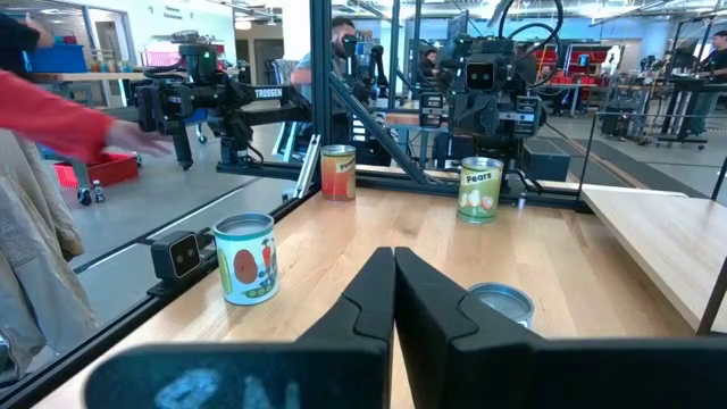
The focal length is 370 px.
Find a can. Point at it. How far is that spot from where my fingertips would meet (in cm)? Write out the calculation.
Where the fingertips would meet: pixel (398, 264), depth ≈ 10.9 cm
Can: pixel (243, 232), depth ≈ 41.0 cm
Ahead = object depth - fingertip depth = 41.0 - 10.9 = 30.1 cm
Right of the fingertips ≈ -14.4 cm
Down from the fingertips ≈ 1.6 cm
Total distance = √(ahead² + right² + down²) = √(30.1² + (-14.4)² + 1.6²) = 33.4 cm
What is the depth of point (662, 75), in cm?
452.5
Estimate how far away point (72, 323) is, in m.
1.053
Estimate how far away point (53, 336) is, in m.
1.038
